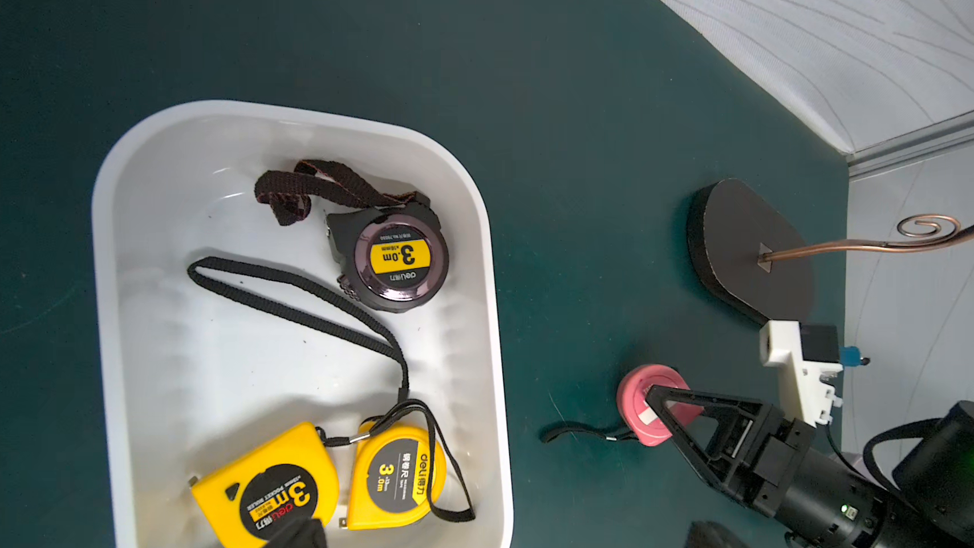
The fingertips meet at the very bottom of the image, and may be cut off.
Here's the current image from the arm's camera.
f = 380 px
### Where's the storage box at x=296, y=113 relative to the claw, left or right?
Left

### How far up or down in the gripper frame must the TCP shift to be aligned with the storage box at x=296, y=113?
Up by 9.1 cm

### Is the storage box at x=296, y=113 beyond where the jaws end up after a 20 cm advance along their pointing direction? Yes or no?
No

